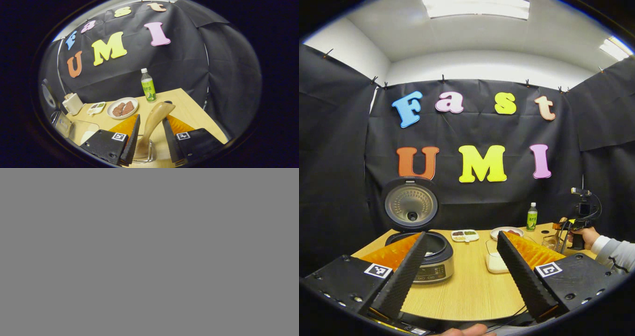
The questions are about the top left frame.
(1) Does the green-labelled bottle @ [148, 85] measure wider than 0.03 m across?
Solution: yes
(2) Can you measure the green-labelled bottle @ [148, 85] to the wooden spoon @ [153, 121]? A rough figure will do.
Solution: I'd say 27 cm.
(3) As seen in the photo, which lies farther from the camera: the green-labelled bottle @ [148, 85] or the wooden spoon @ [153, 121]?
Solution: The green-labelled bottle is more distant.
